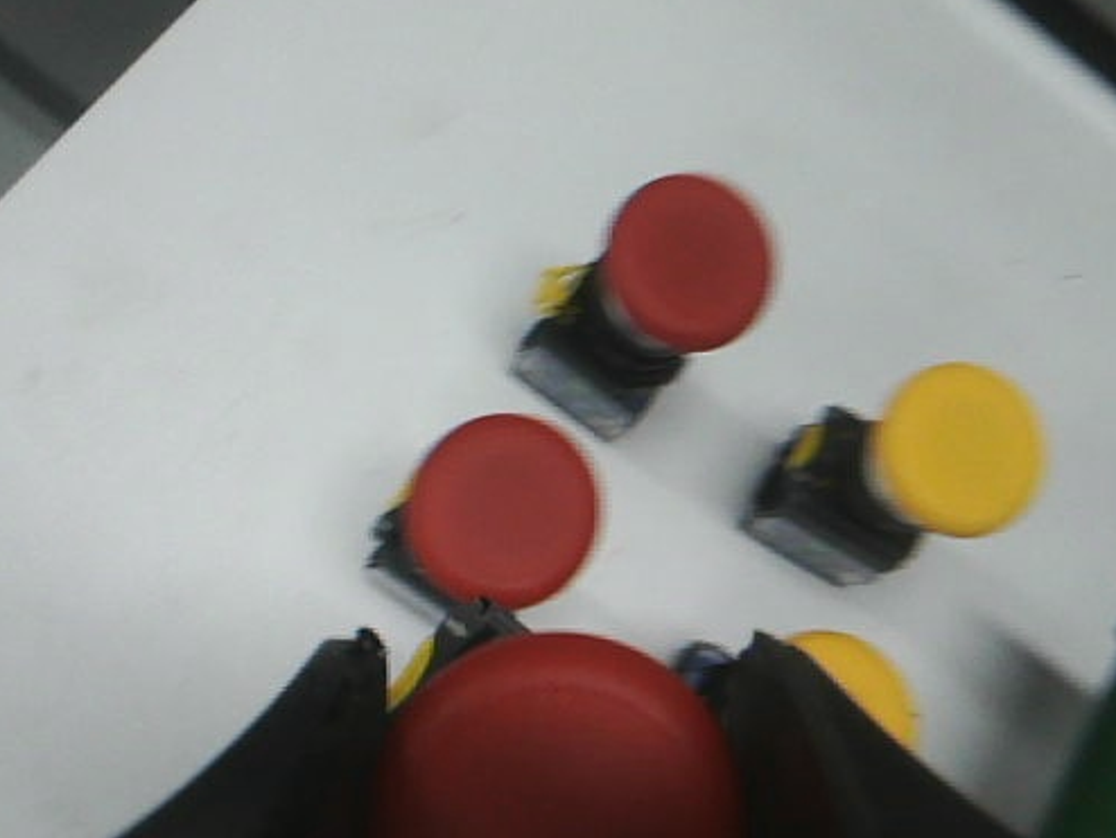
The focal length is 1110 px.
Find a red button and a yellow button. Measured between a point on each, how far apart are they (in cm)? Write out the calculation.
Red button: at (554, 807), depth ≈ 10.5 cm
Yellow button: at (956, 452), depth ≈ 23.4 cm
Difference across the image ≈ 9.1 cm
Depth difference = 23.4 − 10.5 = 12.9 cm
Total distance = √(difference across the image² + depth difference²) = √(9.1² + 12.9²) = 15.8 cm
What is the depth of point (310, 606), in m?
0.269
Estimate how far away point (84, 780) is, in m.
0.249
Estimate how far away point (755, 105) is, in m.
0.331
